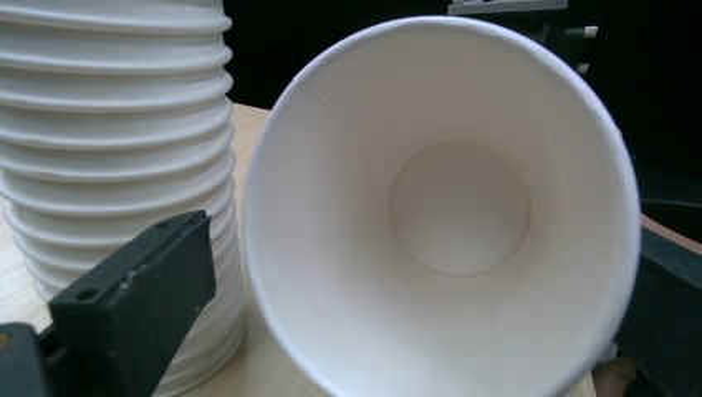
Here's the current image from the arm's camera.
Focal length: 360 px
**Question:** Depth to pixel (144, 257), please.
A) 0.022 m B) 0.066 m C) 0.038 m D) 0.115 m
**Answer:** B)

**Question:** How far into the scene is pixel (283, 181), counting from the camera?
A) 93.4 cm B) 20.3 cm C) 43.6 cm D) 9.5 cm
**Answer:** D)

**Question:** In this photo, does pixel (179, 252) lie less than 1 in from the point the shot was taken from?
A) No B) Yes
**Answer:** A)

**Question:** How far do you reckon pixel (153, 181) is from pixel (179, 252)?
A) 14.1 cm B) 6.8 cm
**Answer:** B)

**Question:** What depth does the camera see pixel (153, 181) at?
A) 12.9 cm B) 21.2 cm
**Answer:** A)

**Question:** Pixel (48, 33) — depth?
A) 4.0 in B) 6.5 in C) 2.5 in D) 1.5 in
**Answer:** A)

